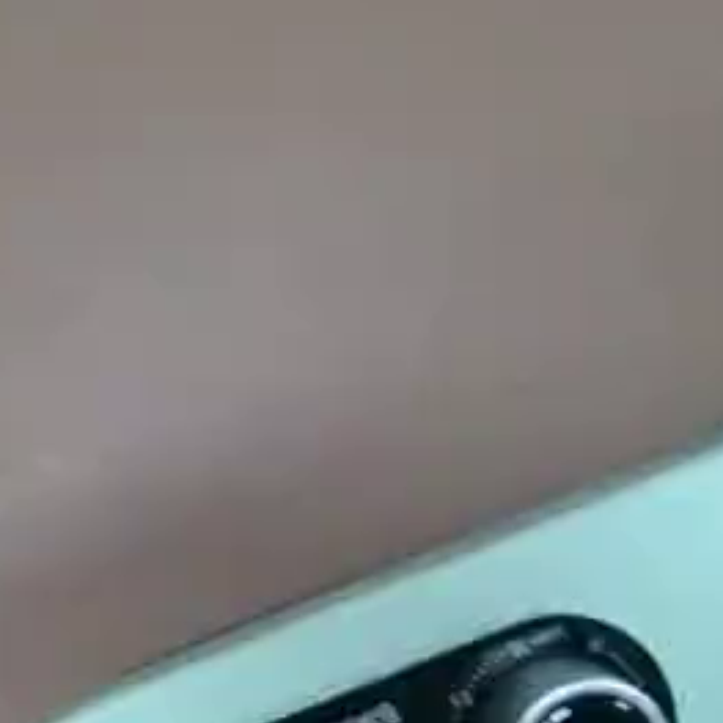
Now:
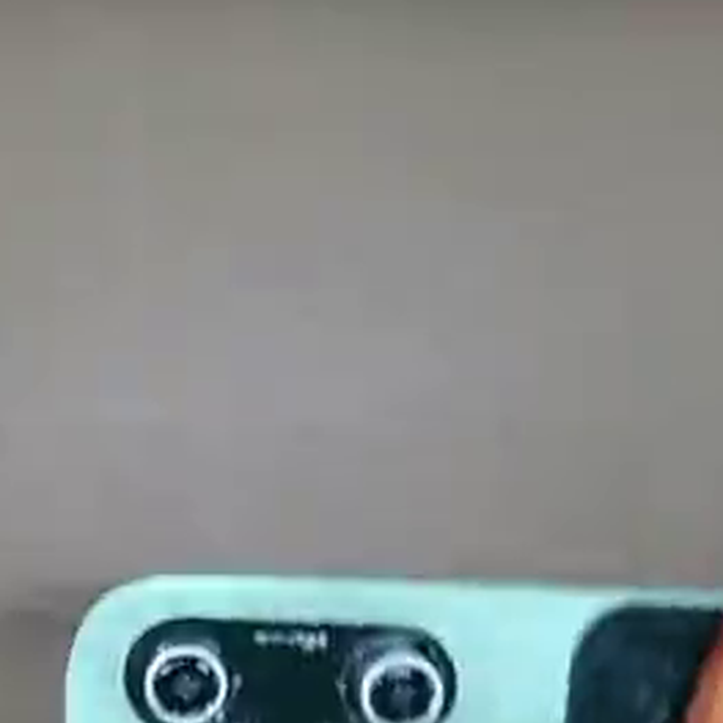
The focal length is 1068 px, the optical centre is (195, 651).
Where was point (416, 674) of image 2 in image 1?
[595, 706]
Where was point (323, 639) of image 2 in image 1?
[389, 713]
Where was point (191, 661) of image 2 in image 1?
out of view
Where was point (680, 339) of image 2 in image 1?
out of view
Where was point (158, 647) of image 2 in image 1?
out of view
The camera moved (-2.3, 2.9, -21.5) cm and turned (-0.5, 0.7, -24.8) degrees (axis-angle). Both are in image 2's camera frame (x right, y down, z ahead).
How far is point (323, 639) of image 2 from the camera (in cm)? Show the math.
Match in image 1: (389, 713)
Lens distortion: small
With the camera's turn undone = (389, 713) rotated by (0.5, -0.7, 24.8) degrees = (334, 776)
Disparity in y = 776 − 639 = 137 px
Pixels from centre = 776 − 651 = 125 px
Depth = (focal length × move down − pixels from centre × move ahead) ÷ disparity = (1068 × 2.9 − 125 × (-21.5)) ÷ 137 = (3097.2 − (-2687.5)) ÷ 137 = 5784.7 ÷ 137 = 42.2 cm
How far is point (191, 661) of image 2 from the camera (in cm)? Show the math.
Match in image 1: out of view, so can't triangulate
Estimated depth ≈ 42.5 cm
